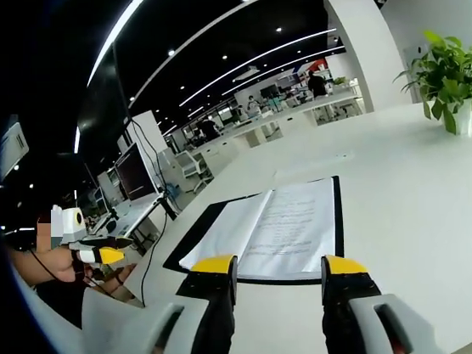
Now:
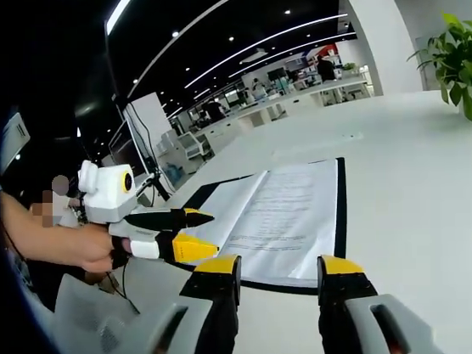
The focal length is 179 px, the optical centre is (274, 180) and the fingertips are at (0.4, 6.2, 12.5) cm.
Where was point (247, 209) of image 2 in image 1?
[259, 223]
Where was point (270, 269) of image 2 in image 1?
[286, 268]
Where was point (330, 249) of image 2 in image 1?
[332, 251]
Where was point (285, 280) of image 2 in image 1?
[299, 274]
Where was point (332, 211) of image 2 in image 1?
[331, 221]
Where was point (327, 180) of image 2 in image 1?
[325, 196]
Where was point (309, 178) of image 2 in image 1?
[310, 195]
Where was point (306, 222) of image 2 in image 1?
[311, 231]
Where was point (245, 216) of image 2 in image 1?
[259, 229]
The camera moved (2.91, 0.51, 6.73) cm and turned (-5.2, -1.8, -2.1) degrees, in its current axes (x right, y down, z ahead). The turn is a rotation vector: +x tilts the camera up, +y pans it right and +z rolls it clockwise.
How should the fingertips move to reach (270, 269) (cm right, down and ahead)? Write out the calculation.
Same point in image 1: (286, 268)
Lens distortion: too large to triangulate
Depth by eye ≈ 21.3 cm
Right of the camera ≈ -0.6 cm
Down from the camera ≈ 11.6 cm
From the fingertips = (right, down, depth) − fingertips = (-0.6, 11.6, 21.3) − (0.4, 6.2, 12.5) = (-1.0, 5.4, 8.8) cm
Between the fingers? no
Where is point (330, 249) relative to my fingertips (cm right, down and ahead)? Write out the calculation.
Same point in image 1: (332, 251)
Lens distortion: too large to triangulate
Depth by eye ≈ 20.8 cm
Right of the camera ≈ 7.1 cm
Down from the camera ≈ 8.7 cm
From the fingertips = (right, down, depth) − fingertips = (7.1, 8.7, 20.8) − (0.4, 6.2, 12.5) = (6.7, 2.5, 8.3) cm
Between the fingers? no
